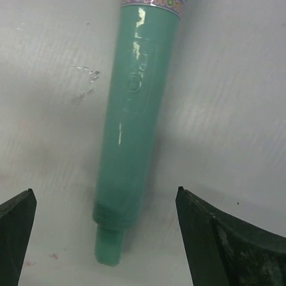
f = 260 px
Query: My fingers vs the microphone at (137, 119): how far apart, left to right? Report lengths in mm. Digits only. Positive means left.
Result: -19
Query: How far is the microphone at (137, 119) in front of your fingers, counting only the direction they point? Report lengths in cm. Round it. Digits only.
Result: 3
